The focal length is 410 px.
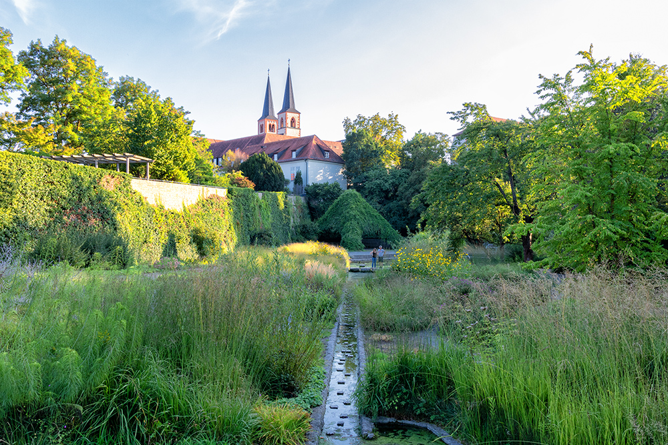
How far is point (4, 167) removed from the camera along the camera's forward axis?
10.4m

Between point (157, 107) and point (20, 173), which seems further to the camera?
point (157, 107)

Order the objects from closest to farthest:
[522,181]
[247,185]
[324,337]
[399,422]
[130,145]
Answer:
1. [399,422]
2. [324,337]
3. [522,181]
4. [130,145]
5. [247,185]

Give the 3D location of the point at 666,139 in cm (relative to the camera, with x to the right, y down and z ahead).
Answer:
(586, -146, 718)

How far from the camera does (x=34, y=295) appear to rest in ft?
11.2

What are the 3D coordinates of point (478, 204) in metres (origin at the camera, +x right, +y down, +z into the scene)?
(5.61, -0.70, 15.80)

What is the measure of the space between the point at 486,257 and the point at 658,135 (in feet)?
39.3

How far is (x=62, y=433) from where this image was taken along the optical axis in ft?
8.13

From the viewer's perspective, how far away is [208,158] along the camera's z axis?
28656 mm

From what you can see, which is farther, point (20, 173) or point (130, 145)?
point (130, 145)

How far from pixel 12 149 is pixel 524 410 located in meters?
23.6

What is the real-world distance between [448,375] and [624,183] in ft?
17.7

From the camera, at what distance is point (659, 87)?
29.2 ft

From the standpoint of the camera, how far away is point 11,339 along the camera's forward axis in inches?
114

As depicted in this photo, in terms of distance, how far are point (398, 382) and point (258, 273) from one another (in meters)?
2.01

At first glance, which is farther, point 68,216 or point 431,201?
point 431,201

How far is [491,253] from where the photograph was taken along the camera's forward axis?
19.3 m

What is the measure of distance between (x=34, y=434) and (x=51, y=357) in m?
0.51

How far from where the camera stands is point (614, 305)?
129 inches

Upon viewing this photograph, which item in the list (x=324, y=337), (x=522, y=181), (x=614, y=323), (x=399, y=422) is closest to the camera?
(x=614, y=323)

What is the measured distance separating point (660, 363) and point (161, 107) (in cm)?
2355

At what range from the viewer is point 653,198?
7.63 meters

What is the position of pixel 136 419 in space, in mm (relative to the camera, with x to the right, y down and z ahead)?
(-1288, 1285, 2656)
